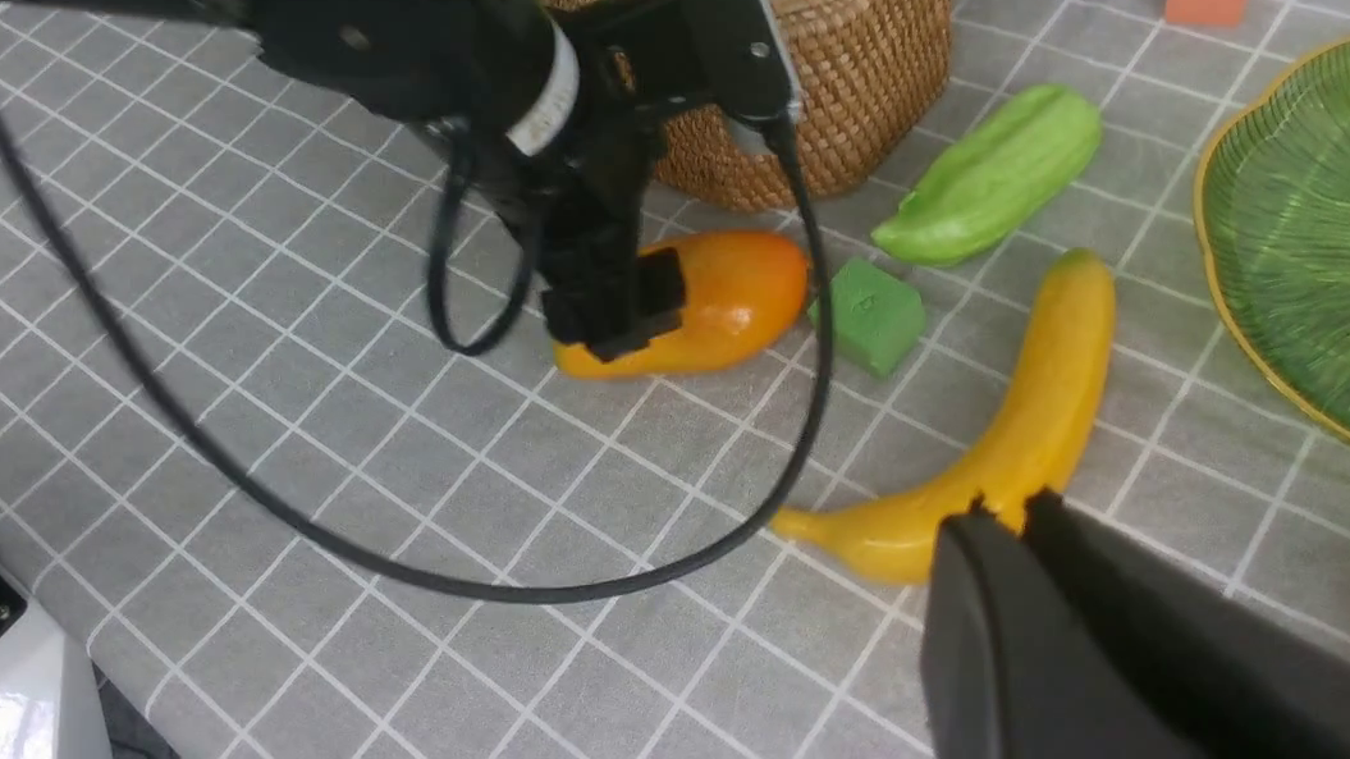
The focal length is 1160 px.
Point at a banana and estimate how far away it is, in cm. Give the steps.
Position in the image: (1037, 414)
Edges: (847, 568), (1115, 327)
Size in the image = √((1115 − 847)² + (568 − 327)²) = 360 px
True size ≈ 15.2 cm
Depth = focal length × true size / size in the image = 1160 × 15.2 / 360 = 49.0 cm
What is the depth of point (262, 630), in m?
0.531
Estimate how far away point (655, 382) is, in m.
0.558
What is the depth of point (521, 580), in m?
0.514
